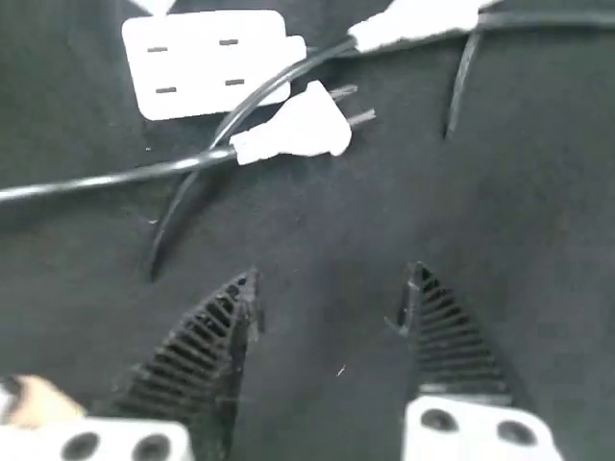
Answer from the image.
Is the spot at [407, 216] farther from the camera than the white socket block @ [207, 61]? Yep
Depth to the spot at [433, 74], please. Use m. 0.165
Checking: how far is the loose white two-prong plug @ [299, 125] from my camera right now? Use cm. 14.8
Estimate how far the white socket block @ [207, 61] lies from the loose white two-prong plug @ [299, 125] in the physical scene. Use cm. 3.5
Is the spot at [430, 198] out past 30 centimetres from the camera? Nope
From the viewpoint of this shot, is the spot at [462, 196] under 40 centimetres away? Yep
